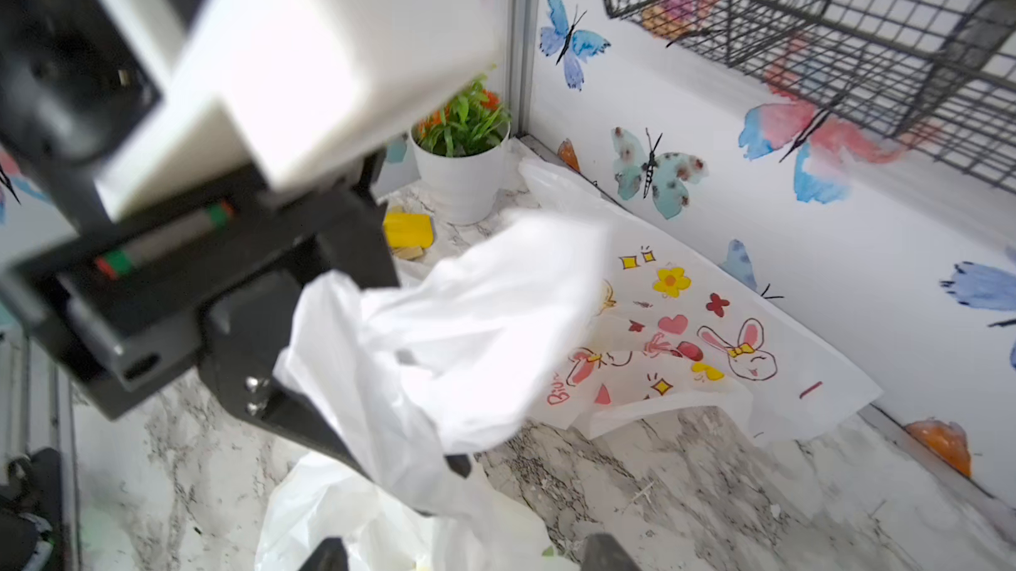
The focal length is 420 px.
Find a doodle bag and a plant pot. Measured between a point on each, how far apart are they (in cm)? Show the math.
Doodle bag: pixel (684, 343), depth ≈ 40.2 cm
Plant pot: pixel (462, 178), depth ≈ 52.5 cm
Offset across the image ≈ 28.0 cm
Depth offset = 52.5 − 40.2 = 12.3 cm
Distance = √(offset across the image² + depth offset²) = √(28.0² + 12.3²) = 30.6 cm
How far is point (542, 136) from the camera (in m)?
0.73
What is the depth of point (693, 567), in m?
0.36
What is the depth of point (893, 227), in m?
0.37
